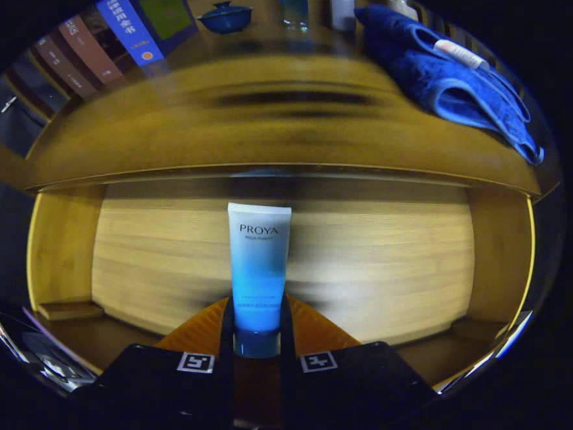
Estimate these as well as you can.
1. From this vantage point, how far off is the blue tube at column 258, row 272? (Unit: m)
Around 0.102 metres
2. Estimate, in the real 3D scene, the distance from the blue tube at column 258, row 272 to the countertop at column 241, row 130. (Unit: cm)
Around 8.3 centimetres
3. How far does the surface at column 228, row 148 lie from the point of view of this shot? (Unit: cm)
Around 9.5 centimetres
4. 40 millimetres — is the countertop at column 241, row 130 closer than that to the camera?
No
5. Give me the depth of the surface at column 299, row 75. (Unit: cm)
Around 11.5 centimetres
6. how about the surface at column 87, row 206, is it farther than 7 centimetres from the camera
Yes
